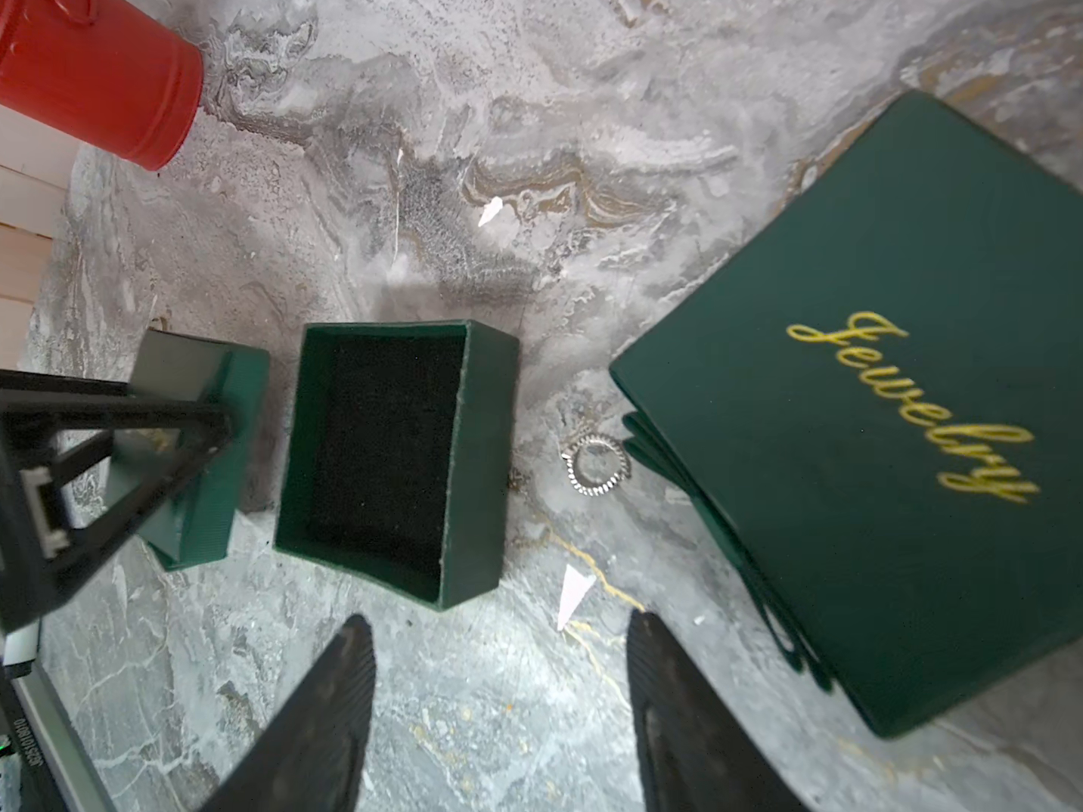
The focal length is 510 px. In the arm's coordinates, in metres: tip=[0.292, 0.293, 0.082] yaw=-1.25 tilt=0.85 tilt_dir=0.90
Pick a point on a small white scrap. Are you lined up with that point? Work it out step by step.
Small white scrap: pixel (578, 582)
Going straight down, the gripper lands at: (631, 582)
Gap right in the image ≈ -0.017 m
Gap up in the image ≈ -0.002 m
Image right, in the arm's axes = (cos(yaw), sin(yaw)) = (cos(-1.25), sin(-1.25)) = (0.315, -0.949)
Image up, in the arm's axes = (-sin(yaw), cos(yaw)) = (0.949, 0.315)
Move = gap right · image right + gap up · image up = -0.017 · (0.315, -0.949) + (-0.002) · (0.949, 0.315) = (-0.007, 0.016) m
Target = tip + move = (0.292, 0.293) + (-0.007, 0.016) = (0.285, 0.309) m
Distance to move = √((-0.007)² + 0.016²) = 0.017 m
Lined up (within 0.02 m)? 0.017 < 0.02, so yes
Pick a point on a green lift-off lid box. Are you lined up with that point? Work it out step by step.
Green lift-off lid box: pixel (396, 478)
Going straight down, the gripper lands at: (631, 582)
Gap right in the image ≈ -0.084 m
Gap up in the image ≈ 0.028 m
Image right, in the arm's axes = (cos(yaw), sin(yaw)) = (cos(-1.25), sin(-1.25)) = (0.315, -0.949)
Image up, in the arm's axes = (-sin(yaw), cos(yaw)) = (0.949, 0.315)
Move = gap right · image right + gap up · image up = -0.084 · (0.315, -0.949) + 0.028 · (0.949, 0.315) = (0.000, 0.089) m
Target = tip + move = (0.292, 0.293) + (0.000, 0.089) = (0.292, 0.382) m
Distance to move = √(0.000² + 0.089²) = 0.089 m
Lined up (within 0.02 m)? 0.089 ≥ 0.02, so no
